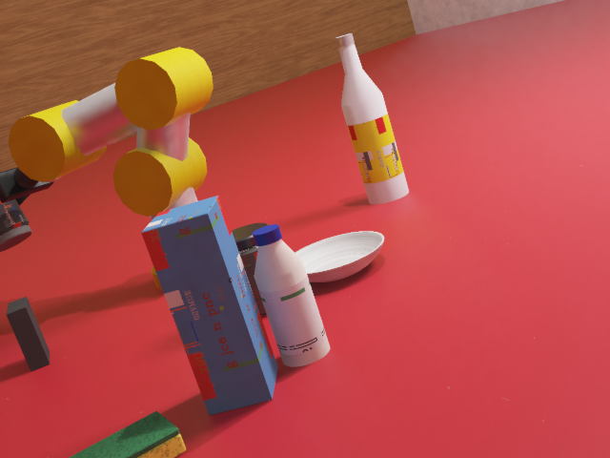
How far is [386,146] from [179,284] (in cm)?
69.9

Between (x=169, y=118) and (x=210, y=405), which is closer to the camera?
(x=210, y=405)

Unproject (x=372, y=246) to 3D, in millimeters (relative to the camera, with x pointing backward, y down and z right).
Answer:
(-1120, 26, 97)

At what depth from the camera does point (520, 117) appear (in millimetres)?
1748

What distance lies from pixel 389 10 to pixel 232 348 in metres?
5.201

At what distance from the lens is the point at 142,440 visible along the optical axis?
28.68 inches

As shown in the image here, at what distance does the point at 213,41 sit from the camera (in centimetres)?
490.0

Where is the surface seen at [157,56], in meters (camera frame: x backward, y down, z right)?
(-1.169, -0.260, -0.223)

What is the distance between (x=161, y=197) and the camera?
4.001 ft

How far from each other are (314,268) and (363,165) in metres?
0.319

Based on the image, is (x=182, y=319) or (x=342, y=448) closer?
(x=342, y=448)

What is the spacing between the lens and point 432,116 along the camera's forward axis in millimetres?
2115

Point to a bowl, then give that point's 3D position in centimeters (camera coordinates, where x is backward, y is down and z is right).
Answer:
(340, 255), at (-115.1, 3.9, 5.3)

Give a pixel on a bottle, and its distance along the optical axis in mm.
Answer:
(288, 300), 821 mm

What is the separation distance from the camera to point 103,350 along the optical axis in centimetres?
108.7

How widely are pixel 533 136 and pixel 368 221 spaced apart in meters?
0.448

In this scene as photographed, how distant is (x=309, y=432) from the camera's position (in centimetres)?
70.2

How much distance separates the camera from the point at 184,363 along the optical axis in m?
0.952
